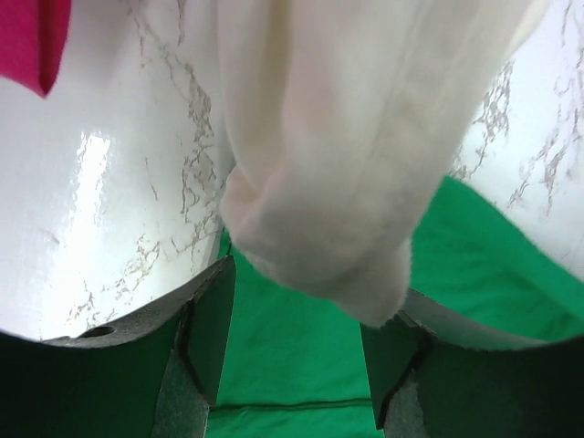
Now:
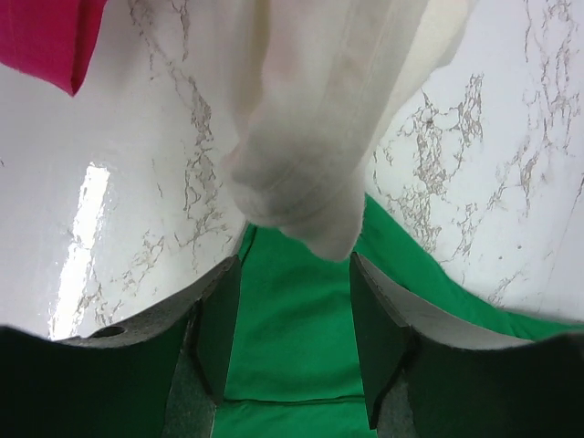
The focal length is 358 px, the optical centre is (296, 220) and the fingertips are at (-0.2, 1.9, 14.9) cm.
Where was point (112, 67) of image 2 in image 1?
[97, 52]
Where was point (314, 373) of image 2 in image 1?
[317, 376]
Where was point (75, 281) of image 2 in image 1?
[63, 291]
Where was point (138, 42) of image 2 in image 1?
[126, 23]
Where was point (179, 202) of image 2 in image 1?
[175, 204]
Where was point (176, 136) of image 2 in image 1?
[172, 131]
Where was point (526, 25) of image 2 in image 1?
[566, 2]
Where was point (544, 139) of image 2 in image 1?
[573, 131]
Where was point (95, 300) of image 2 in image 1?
[86, 310]
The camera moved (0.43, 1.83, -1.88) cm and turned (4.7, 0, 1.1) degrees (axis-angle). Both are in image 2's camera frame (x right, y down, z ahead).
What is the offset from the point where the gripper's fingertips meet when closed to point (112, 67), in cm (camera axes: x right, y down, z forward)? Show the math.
In image 1: (97, 52)
Lens distortion: small
Corrected for the turn = (97, 52) rotated by (-4.7, 0, -1.1) degrees = (101, 90)
Disparity in y = 90 − 67 = 23 px
Pixels from centre = 90 − 220 = -130 px
Depth = (focal length × move down − pixels from centre × move ahead) / disparity = (358 × 1.83 − (-130) × (-1.88)) / 23 = (655.14 − 244.4) / 23 = 410.74 / 23 = 17.9 cm
Right of the camera ≈ -9.3 cm
Down from the camera ≈ -7.8 cm
Offset = (right, down, depth) − fingertips = (-9.3, -7.8, 17.9) − (-0.2, 1.9, 14.9) = (-9.1, -9.7, 3.0) cm
If I closed now, would that point be between the fingertips? no
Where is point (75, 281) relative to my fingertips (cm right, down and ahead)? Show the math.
In image 1: (63, 291)
Lens distortion: small
Corrected for the turn = (63, 291) rotated by (-4.7, 0, -1.1) degrees = (60, 327)
Disparity in y = 327 − 281 = 46 px
Pixels from centre = 327 − 220 = 107 px
Depth = (focal length × move down − pixels from centre × move ahead) / disparity = (358 × 1.83 − 107 × (-1.88)) / 46 = (655.14 − (-201.16)) / 46 = 856.3 / 46 = 18.6 cm
Right of the camera = (x − centre x) × depth / focal length = (75 − 296) × 18.6 / 358 = -11.5 cm
Down from the camera = (y − centre y) × depth / focal length = (281 − 220) × 18.6 / 358 = 3.2 cm
Offset = (right, down, depth) − fingertips = (-11.5, 3.2, 18.6) − (-0.2, 1.9, 14.9) = (-11.3, 1.3, 3.7) cm
If I closed now, would that point be between the fingertips? no
